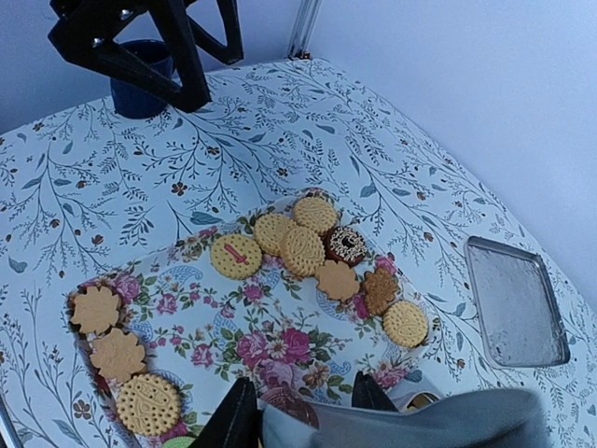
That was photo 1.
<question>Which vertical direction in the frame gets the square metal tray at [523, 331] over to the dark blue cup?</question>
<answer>up</answer>
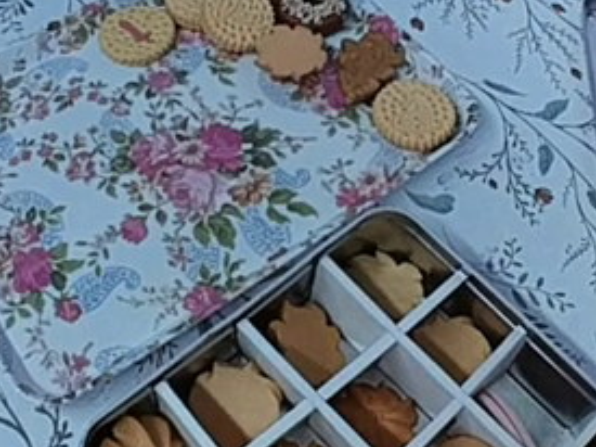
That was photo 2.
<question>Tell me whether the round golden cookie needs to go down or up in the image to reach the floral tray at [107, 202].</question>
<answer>down</answer>
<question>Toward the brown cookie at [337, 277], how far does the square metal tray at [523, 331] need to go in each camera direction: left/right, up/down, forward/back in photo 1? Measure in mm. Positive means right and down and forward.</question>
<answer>-256, -91, -33</answer>
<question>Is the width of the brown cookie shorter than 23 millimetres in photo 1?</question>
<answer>no</answer>
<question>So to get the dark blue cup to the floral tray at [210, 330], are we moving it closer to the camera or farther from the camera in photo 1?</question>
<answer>closer</answer>
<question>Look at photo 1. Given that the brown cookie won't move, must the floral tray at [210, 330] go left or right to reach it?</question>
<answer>right</answer>
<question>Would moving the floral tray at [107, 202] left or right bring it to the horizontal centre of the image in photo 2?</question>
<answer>right</answer>
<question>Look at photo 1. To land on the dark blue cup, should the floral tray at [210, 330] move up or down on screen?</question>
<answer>up</answer>
